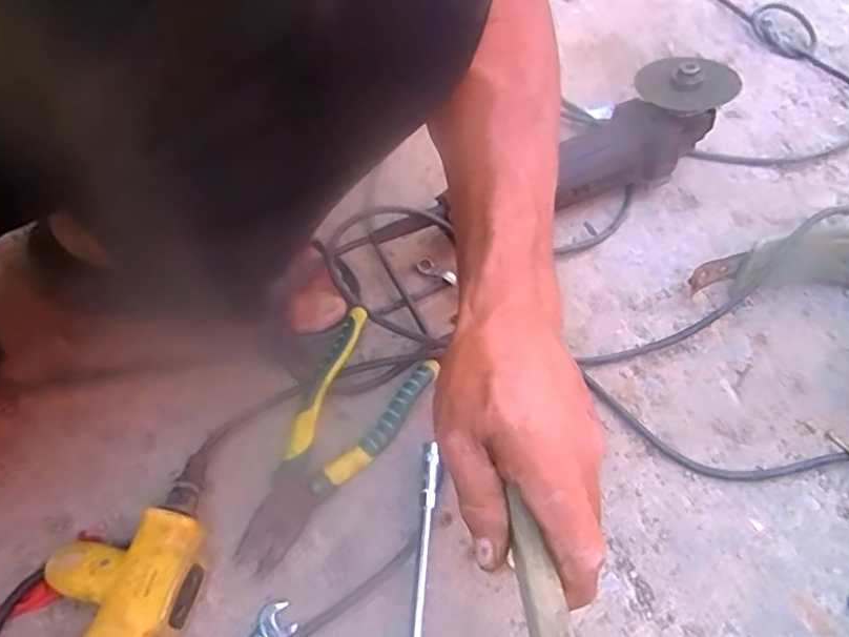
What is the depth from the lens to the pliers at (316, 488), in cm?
45.9
